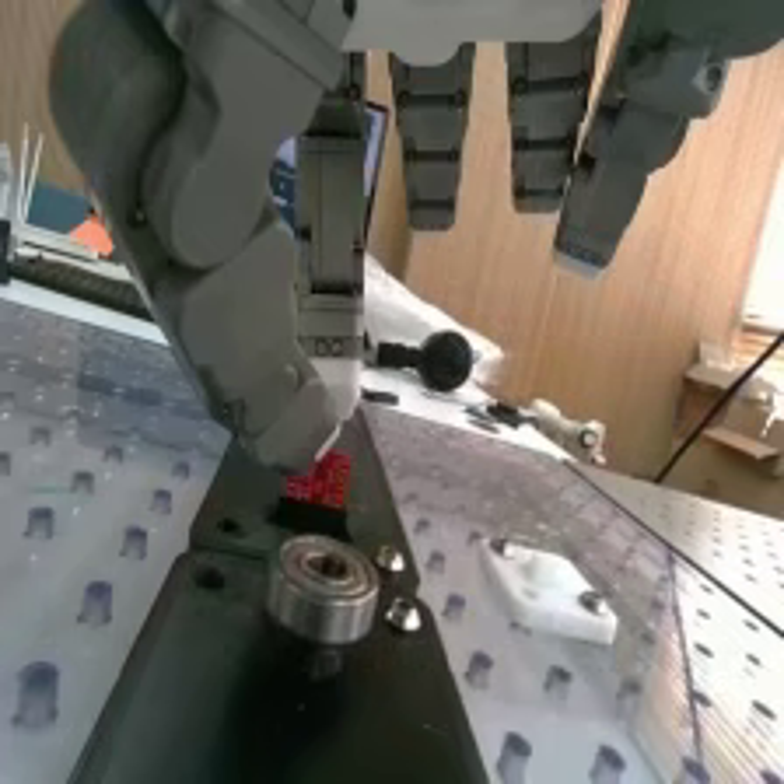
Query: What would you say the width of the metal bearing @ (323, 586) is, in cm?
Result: Something like 2.1 cm.
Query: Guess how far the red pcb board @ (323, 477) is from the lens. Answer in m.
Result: That's 0.155 m.
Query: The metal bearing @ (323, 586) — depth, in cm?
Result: That's 9.7 cm.
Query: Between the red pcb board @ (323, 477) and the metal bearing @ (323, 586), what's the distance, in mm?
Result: 59 mm or so.
